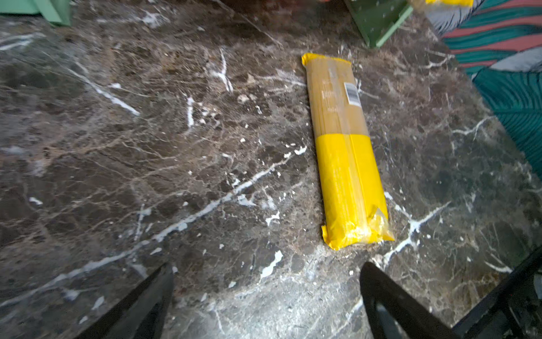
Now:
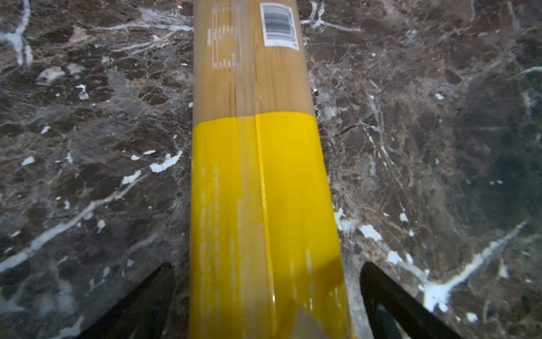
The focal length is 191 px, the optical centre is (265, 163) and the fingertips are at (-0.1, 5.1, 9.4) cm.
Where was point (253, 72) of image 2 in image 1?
[345, 115]
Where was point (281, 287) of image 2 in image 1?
[368, 200]
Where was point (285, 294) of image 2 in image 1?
[371, 202]
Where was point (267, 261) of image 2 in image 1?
[362, 191]
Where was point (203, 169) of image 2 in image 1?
[330, 154]
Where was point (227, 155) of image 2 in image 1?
[340, 149]
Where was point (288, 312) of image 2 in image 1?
[372, 208]
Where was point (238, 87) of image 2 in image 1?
[340, 121]
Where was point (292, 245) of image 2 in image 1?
[370, 187]
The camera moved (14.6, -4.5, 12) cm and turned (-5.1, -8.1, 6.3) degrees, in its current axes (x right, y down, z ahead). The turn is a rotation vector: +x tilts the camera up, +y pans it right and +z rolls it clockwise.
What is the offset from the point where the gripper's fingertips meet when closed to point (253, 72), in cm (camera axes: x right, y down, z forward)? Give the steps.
Same point in image 1: (345, 115)
Lens distortion: small
With the camera's turn undone = (345, 115) rotated by (5.1, 8.1, -6.3) degrees = (374, 81)
Shift in x = 374 - 253 = 121 px
Pixels from centre = 374 - 265 = 109 px
Depth = (focal length * move right - pixels from centre * move ahead) / shift = (191 * 14.6 - 109 * 12) / 121 = (2788.6 - 1308) / 121 = 1480.6 / 121 = 12.2 cm
Right of the camera: about -0.8 cm
Down from the camera: about -5.4 cm
Offset = (right, down, depth) - fingertips = (-0.8, -5.4, 12.2) - (-0.1, 5.1, 9.4) = (-0.7, -10.5, 2.8) cm
Between the fingers? no
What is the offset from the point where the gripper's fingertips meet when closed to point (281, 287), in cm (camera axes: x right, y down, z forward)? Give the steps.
Same point in image 1: (368, 200)
Lens distortion: small
With the camera's turn undone = (368, 200) rotated by (5.1, 8.1, -6.3) degrees = (407, 171)
Shift in x = 407 - 281 = 126 px
Pixels from centre = 407 - 265 = 142 px
Depth = (focal length * move right - pixels from centre * move ahead) / shift = (191 * 14.6 - 142 * 12) / 126 = (2788.6 - 1704) / 126 = 1084.6 / 126 = 8.6 cm
Right of the camera: about 0.7 cm
Down from the camera: about 5.3 cm
Offset = (right, down, depth) - fingertips = (0.7, 5.3, 8.6) - (-0.1, 5.1, 9.4) = (0.8, 0.2, -0.8) cm
Between the fingers? yes
